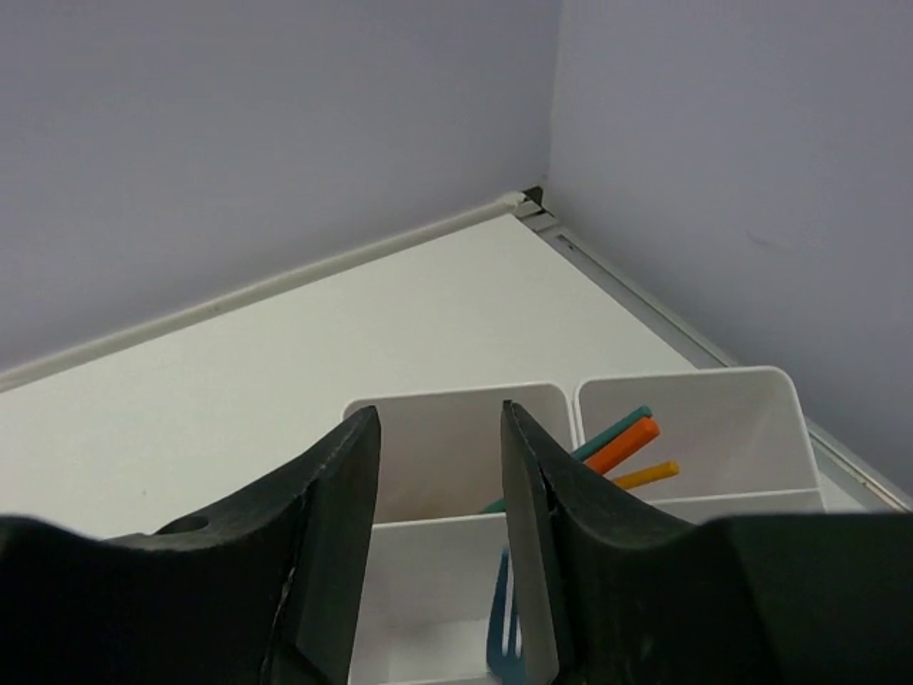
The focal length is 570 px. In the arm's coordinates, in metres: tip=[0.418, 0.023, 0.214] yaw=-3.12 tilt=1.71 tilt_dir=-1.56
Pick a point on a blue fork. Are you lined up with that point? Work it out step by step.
Blue fork: at (511, 655)
Where the gripper would land, going straight down: (471, 669)
Error right in the picture ≈ 0.018 m
Error up in the picture ≈ -0.009 m, ignoring height (the point only appears above the landing spot because of the viewpoint)
Picture right, in the arm's axes = (cos(yaw), sin(yaw)) = (cos(-3.12), sin(-3.12)) = (-1.000, -0.022)
Picture up, in the arm's axes = (-sin(yaw), cos(yaw)) = (0.022, -1.000)
Move = error right · picture right + error up · picture up = 0.018 · (-1.000, -0.022) + (-0.009) · (0.022, -1.000) = (-0.018, 0.009) m
Goal = tip + move = (0.418, 0.023) + (-0.018, 0.009) = (0.400, 0.032) m
Distance to move = √((-0.018)² + 0.009²) = 0.02012 m
Lined up (within 0.02 m)? 0.02012 ≥ 0.02, so no
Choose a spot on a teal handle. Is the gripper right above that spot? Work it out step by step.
Teal handle: at (616, 428)
Where the gripper would land, going straight down: (471, 669)
Error right in the picture ≈ 0.059 m
Error up in the picture ≈ 0.032 m
Picture right, in the arm's axes = (cos(yaw), sin(yaw)) = (cos(-3.12), sin(-3.12)) = (-1.000, -0.022)
Picture up, in the arm's axes = (-sin(yaw), cos(yaw)) = (0.022, -1.000)
Move = error right · picture right + error up · picture up = 0.059 · (-1.000, -0.022) + 0.032 · (0.022, -1.000) = (-0.058, -0.033) m
Goal = tip + move = (0.418, 0.023) + (-0.058, -0.033) = (0.360, -0.010) m
Distance to move = √((-0.058)² + (-0.033)²) = 0.067 m
Lined up (within 0.02 m)? 0.067 ≥ 0.02, so no
